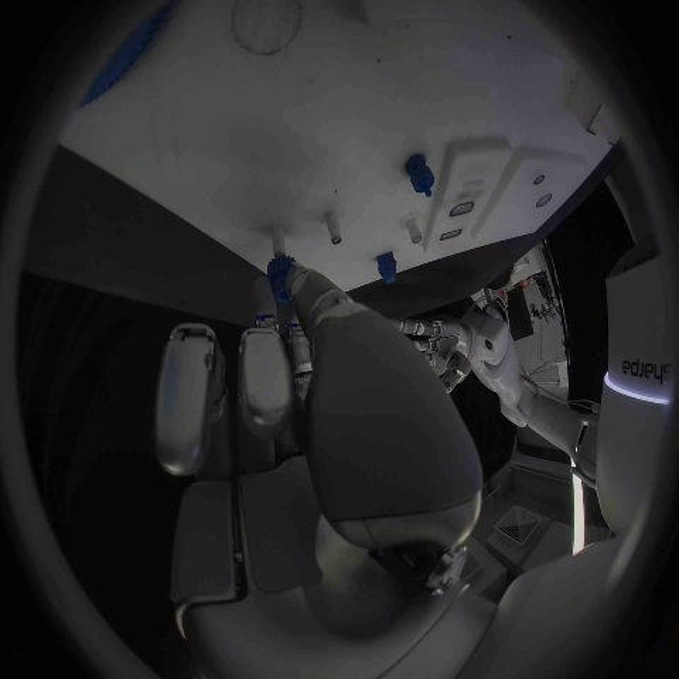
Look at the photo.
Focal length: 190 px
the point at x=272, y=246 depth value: 0.142 m
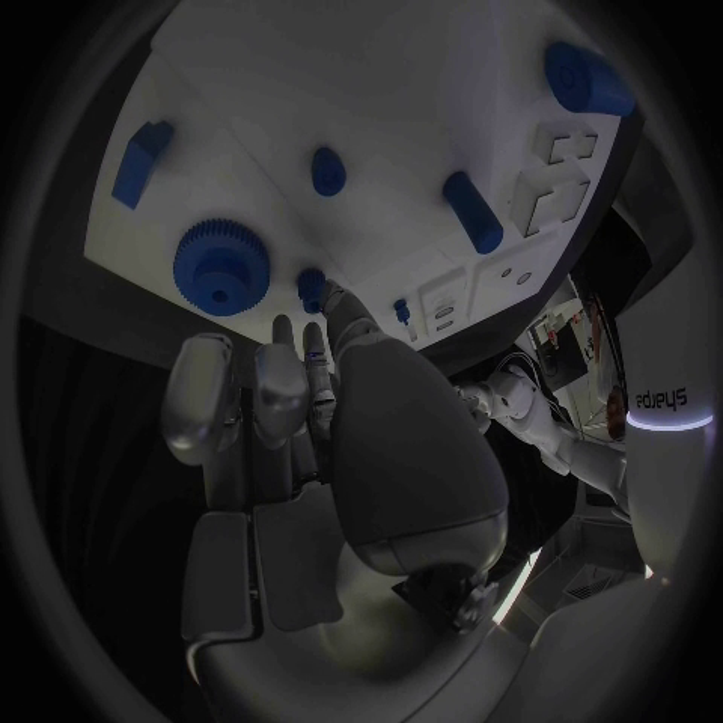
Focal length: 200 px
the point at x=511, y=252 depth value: 0.164 m
